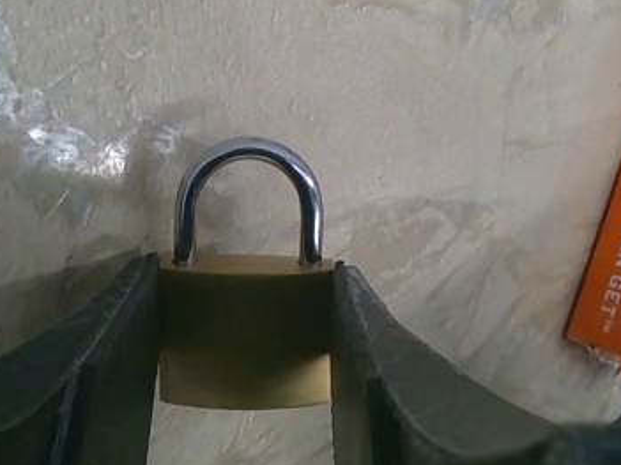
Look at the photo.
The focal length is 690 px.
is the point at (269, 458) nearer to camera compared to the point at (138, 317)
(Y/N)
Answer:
N
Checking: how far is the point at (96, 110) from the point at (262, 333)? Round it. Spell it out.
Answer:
six centimetres
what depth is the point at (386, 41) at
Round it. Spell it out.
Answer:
nineteen centimetres
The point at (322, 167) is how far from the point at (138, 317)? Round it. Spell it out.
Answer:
eight centimetres
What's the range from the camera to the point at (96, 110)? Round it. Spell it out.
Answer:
thirteen centimetres
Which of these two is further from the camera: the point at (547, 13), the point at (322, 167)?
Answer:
the point at (547, 13)
